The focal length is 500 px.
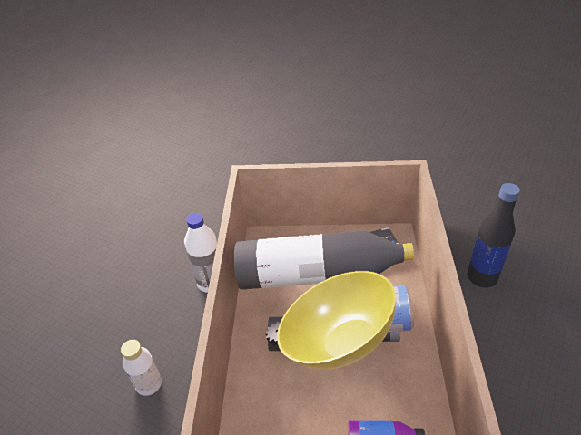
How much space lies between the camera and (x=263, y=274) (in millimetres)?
865

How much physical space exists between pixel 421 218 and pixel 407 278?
0.410 ft

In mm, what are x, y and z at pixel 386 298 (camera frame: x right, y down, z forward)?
(145, 123, 754)

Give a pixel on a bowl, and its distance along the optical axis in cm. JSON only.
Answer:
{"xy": [338, 321], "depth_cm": 80.1}

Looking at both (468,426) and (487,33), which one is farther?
(487,33)

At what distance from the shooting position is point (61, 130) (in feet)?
4.939

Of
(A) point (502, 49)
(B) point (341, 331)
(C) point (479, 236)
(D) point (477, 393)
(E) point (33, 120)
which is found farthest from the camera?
(A) point (502, 49)

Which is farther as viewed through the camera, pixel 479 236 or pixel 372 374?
pixel 479 236

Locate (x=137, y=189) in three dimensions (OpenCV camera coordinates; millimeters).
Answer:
(-391, -71, 1275)

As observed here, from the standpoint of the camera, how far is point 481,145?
132.7 centimetres

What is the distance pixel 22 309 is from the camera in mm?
1016

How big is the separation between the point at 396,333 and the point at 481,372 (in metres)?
0.209

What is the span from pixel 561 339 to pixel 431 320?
8.91 inches

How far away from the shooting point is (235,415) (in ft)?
2.704

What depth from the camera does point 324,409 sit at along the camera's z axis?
0.823 metres

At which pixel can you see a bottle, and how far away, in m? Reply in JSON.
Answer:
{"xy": [494, 239], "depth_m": 0.898}

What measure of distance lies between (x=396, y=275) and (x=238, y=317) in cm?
33.1

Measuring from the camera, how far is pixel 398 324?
80.1cm

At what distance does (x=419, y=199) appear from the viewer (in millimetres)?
1026
